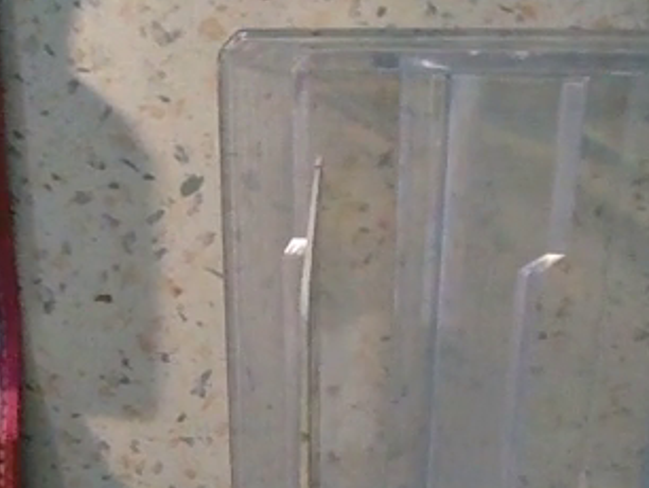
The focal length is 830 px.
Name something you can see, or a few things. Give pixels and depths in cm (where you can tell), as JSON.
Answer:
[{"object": "clear tray", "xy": [573, 395]}, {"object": "credit card", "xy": [310, 346], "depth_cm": 16.1}]

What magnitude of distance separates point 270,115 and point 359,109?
1.6cm

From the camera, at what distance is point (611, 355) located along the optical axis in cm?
15.9

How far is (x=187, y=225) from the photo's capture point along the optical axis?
0.16 metres

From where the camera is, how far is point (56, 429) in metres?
0.17

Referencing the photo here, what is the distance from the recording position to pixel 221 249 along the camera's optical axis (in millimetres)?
160

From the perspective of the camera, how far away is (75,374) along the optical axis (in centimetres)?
16.9

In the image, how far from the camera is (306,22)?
5.88 inches

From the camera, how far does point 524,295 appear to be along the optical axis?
15.5cm

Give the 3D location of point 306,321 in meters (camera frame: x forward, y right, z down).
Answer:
(0.161, -0.004, 0.015)

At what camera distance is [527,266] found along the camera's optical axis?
0.509ft

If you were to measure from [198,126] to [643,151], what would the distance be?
0.08 metres

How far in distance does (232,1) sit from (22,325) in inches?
3.00

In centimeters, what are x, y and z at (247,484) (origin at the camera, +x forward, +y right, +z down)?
(17.2, -1.7, 5.1)

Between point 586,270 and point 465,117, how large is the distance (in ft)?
0.12
